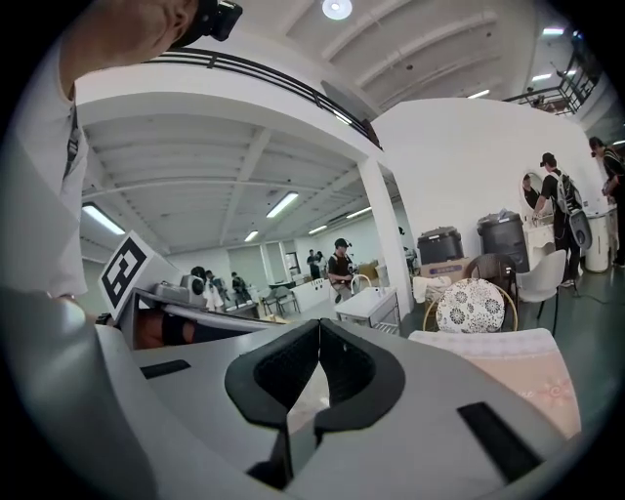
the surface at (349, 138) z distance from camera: 1.57 m.
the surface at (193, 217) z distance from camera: 2.57 m.
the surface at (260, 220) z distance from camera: 3.94 m.
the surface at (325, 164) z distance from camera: 2.27 m.
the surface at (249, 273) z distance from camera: 4.80 m.
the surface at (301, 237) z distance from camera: 4.72 m.
